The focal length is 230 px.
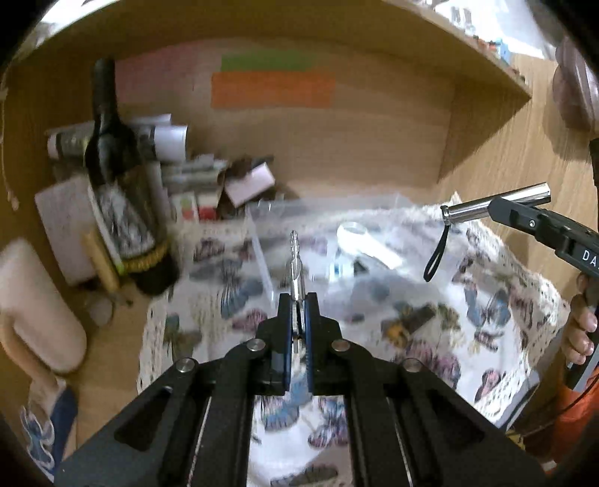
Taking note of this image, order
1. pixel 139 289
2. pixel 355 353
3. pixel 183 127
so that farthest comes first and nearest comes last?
pixel 139 289, pixel 183 127, pixel 355 353

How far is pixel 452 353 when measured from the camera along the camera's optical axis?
0.199m

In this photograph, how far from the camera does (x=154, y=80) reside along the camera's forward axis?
247 millimetres

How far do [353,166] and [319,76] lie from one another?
0.192 metres

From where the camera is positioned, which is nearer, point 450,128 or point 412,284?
point 412,284

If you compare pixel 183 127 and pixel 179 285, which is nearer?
pixel 183 127

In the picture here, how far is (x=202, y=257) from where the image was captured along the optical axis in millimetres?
303

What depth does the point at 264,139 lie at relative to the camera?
368 mm

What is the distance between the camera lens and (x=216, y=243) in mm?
316

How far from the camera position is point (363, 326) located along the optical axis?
0.774ft

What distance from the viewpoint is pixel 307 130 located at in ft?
1.235

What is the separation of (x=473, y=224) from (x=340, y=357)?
501 mm

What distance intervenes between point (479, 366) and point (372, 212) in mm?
324

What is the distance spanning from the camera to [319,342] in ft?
0.279

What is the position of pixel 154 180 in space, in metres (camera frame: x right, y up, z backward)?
(-0.174, 0.073, -0.229)

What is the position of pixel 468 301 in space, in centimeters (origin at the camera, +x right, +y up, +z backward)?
(24.6, -8.6, -26.2)

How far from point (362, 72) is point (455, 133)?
0.275m

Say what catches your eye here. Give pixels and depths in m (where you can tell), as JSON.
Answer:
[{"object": "butterfly cloth", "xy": [431, 326], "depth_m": 0.234}, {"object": "silver key", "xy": [294, 262]}, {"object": "dark wine bottle", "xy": [120, 195], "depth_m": 0.174}, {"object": "flashlight", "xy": [471, 210], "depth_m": 0.143}]
